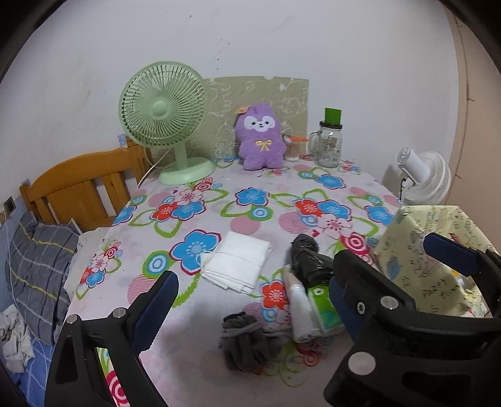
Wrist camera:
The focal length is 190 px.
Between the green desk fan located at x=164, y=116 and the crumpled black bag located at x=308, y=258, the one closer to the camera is the crumpled black bag.
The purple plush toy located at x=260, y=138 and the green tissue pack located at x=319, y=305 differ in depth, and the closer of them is the green tissue pack.
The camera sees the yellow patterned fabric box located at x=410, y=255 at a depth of 6.6 inches.
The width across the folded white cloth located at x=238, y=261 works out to 2.6 inches.
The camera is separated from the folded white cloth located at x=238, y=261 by 9.2 inches.
